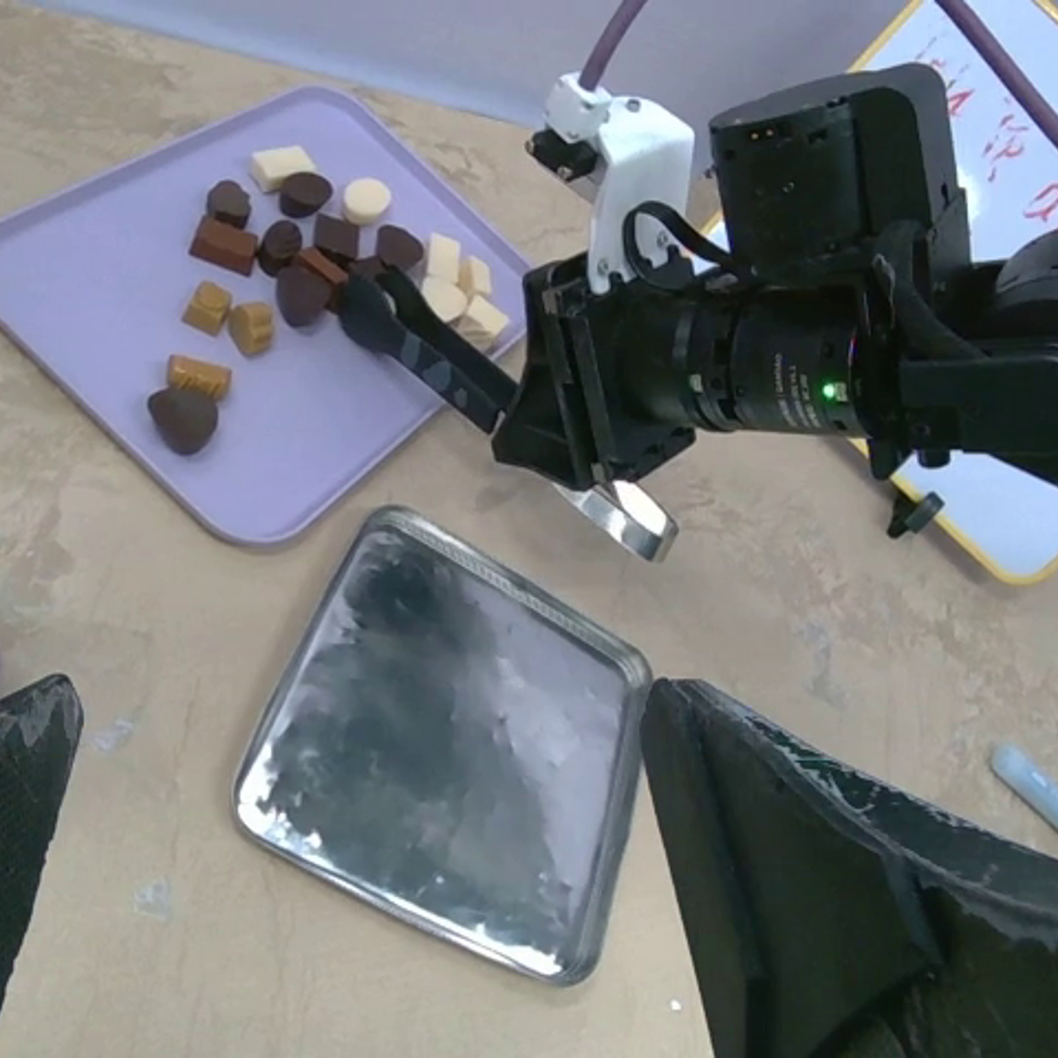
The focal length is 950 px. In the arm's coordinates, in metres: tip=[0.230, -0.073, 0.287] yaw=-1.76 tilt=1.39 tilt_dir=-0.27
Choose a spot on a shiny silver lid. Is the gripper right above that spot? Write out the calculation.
Shiny silver lid: pixel (441, 739)
Going straight down, the gripper lands at: (126, 939)
Gap right in the image ≈ 0.133 m
Gap up in the image ≈ 0.098 m
Image right, in the arm's axes = (cos(yaw), sin(yaw)) = (cos(-1.76), sin(-1.76)) = (-0.188, -0.982)
Image up, in the arm's axes = (-sin(yaw), cos(yaw)) = (0.982, -0.188)
Move = gap right × image right + gap up × image up = 0.133 × (-0.188, -0.982) + 0.098 × (0.982, -0.188) = (0.071, -0.149) m
New position = tip + move = (0.230, -0.073) + (0.071, -0.149) = (0.301, -0.222) m
Length of the move = √(0.071² + (-0.149)²) = 0.165 m
Lined up (within 0.02 m)? 0.165 ≥ 0.02, so no
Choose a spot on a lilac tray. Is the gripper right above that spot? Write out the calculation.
Lilac tray: pixel (78, 298)
Going straight down, the gripper lands at: (126, 939)
Gap right in the image ≈ -0.075 m
Gap up in the image ≈ 0.301 m
Image right, in the arm's axes = (cos(yaw), sin(yaw)) = (cos(-1.76), sin(-1.76)) = (-0.188, -0.982)
Image up, in the arm's axes = (-sin(yaw), cos(yaw)) = (0.982, -0.188)
Move = gap right × image right + gap up × image up = -0.075 × (-0.188, -0.982) + 0.301 × (0.982, -0.188) = (0.310, 0.017) m
New position = tip + move = (0.230, -0.073) + (0.310, 0.017) = (0.540, -0.056) m
Length of the move = √(0.310² + 0.017²) = 0.310 m
Lined up (within 0.02 m)? 0.310 ≥ 0.02, so no
